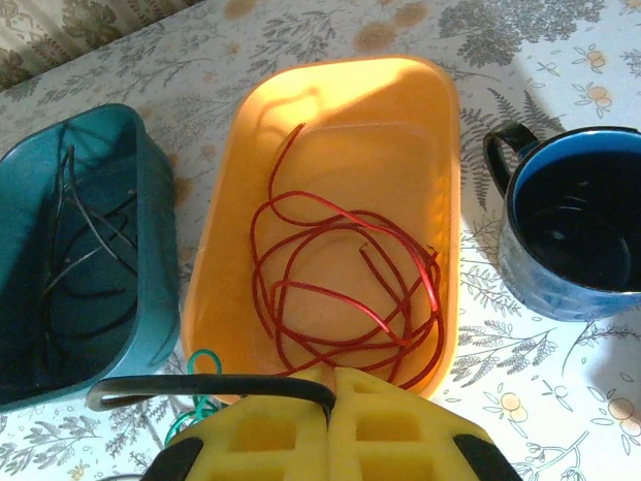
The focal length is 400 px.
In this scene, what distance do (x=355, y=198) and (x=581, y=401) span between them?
19.8 cm

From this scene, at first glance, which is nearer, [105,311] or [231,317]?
[231,317]

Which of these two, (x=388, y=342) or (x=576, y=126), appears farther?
(x=576, y=126)

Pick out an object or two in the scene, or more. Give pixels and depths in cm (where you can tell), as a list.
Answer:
- teal bin (155, 250): 30.2 cm
- red cable (343, 295)
- orange bin (349, 135): 34.5 cm

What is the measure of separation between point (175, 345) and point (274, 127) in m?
0.193

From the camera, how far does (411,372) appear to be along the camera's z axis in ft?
0.848

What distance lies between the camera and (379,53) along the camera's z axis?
0.375 m

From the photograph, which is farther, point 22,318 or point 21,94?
point 21,94

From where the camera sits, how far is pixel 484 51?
34.4 centimetres

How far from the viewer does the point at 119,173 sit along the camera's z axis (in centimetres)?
40.3

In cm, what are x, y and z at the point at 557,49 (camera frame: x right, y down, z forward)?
(19.4, -15.7, 32.4)

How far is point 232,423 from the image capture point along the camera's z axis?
68mm

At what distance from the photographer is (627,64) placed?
0.303m

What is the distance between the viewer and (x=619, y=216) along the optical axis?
9.46 inches

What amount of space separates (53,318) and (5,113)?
323mm

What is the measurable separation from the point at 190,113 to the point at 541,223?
0.342m

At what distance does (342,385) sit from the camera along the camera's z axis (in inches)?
3.22

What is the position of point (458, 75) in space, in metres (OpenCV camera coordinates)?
(0.118, -0.141, 0.341)
